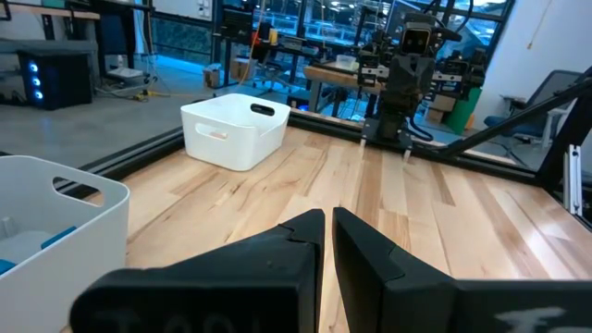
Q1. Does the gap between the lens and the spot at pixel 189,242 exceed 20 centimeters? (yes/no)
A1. yes

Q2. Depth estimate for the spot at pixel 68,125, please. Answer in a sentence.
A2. That's 242.1 centimeters.

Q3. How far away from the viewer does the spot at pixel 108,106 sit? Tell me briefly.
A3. 295.6 centimeters or so.

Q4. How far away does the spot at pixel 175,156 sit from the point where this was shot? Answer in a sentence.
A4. That's 50.8 centimeters.

